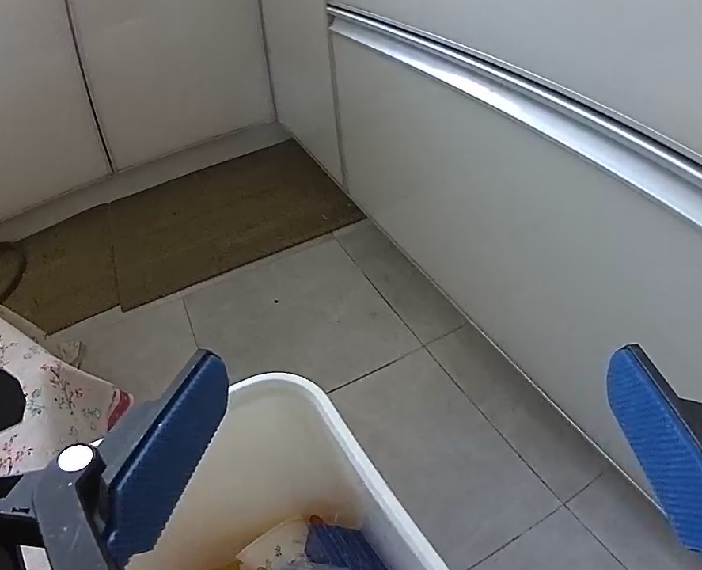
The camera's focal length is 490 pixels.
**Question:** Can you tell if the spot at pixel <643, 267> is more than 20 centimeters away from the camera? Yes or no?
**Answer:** Yes

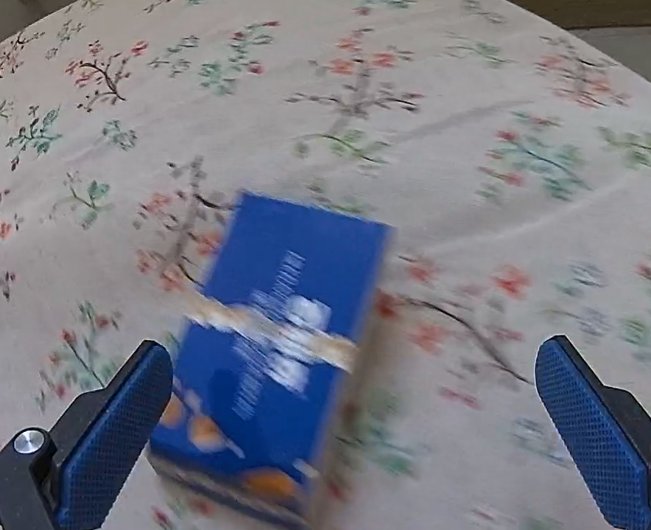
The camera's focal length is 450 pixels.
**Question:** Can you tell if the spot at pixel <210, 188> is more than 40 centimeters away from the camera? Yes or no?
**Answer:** No

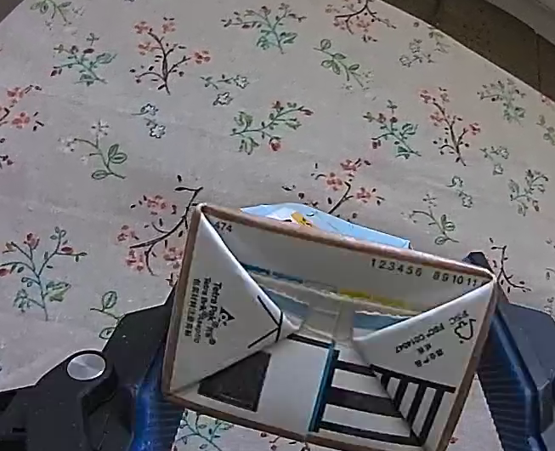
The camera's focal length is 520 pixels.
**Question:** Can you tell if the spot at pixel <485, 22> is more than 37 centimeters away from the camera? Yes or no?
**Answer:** Yes

